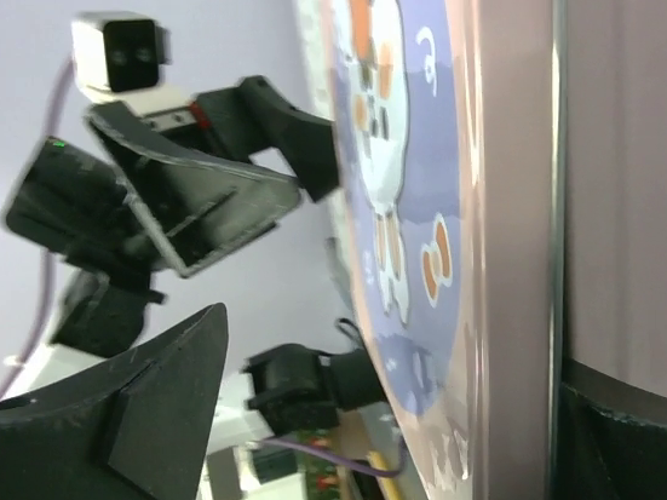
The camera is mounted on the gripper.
- depth of the spot at pixel <103, 99>: 29 cm
- range the spot at pixel <27, 421> to the spot at pixel <69, 300>: 34 cm
- sensor-to-spot at pixel <213, 356> distance: 13 cm
- the spot at pixel <69, 300> distance to camera: 36 cm
